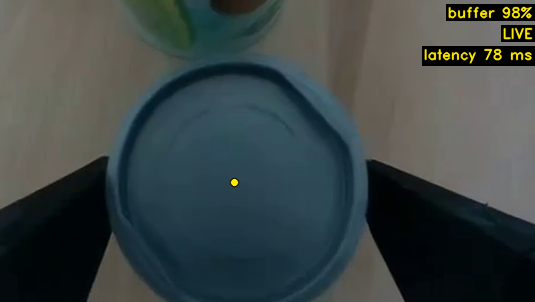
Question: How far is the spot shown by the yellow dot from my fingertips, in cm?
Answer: ~1.8 cm

